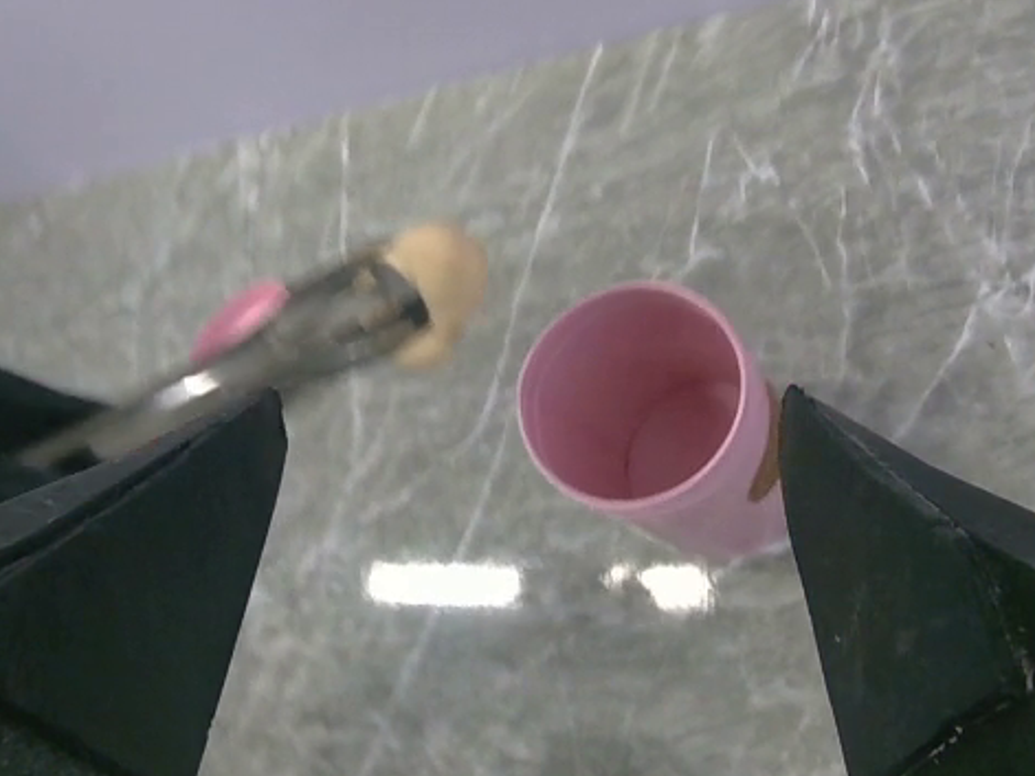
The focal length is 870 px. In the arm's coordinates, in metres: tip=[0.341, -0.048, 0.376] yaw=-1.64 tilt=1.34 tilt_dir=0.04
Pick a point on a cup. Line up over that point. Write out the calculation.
Cup: at (651, 412)
Spot straight below the gripper: (840, 614)
Error right in the image: about -0.096 m
Error up in the image: about 0.120 m
Image right, in the arm's axes = (cos(yaw), sin(yaw)) = (cos(-1.64), sin(-1.64)) = (-0.069, -0.998)
Image up, in the arm's axes = (-sin(yaw), cos(yaw)) = (0.998, -0.069)
Move = error right * image right + error up * image up = -0.096 * (-0.069, -0.998) + 0.120 * (0.998, -0.069) = (0.126, 0.088) m
Target = tip + move = (0.341, -0.048) + (0.126, 0.088) = (0.467, 0.040) m
Length of the move = sqrt(0.126^2 + 0.088^2) = 0.154 m
Already lined up (within 0.02 m)? 0.154 >= 0.02, so no
